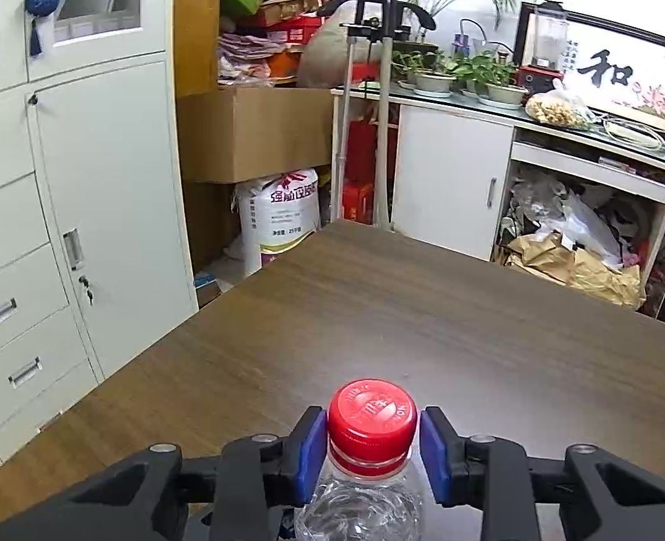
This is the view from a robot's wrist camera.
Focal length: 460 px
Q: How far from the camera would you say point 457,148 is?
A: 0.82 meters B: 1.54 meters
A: B
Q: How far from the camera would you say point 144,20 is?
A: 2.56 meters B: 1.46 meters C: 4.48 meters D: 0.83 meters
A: D
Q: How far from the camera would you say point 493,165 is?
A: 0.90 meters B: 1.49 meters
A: B
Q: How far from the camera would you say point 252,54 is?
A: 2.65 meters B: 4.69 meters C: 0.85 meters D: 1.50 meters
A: D
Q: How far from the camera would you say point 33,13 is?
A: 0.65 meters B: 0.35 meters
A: A
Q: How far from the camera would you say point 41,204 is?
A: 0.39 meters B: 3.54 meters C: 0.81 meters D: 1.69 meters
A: C
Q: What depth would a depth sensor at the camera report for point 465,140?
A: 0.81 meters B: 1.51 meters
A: B
